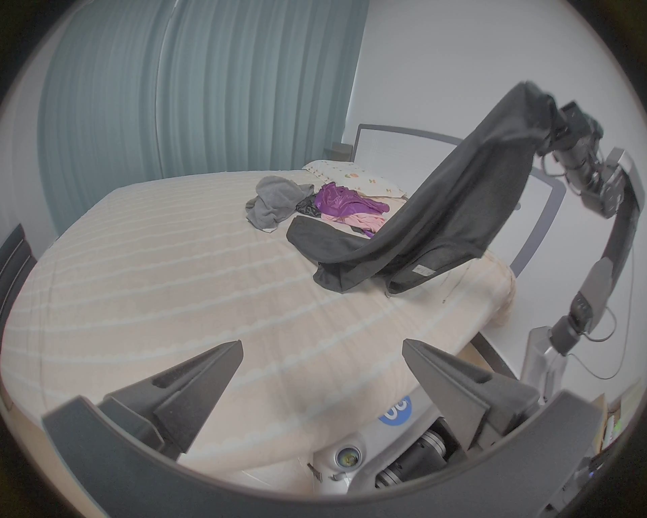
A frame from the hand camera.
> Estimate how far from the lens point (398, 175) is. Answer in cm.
around 102.3 cm
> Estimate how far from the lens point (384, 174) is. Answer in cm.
around 112.2 cm
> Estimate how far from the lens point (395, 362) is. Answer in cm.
around 24.5 cm
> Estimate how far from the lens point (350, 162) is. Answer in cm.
around 138.7 cm
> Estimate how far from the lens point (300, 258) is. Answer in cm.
around 42.2 cm
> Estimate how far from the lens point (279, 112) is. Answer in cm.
around 119.7 cm
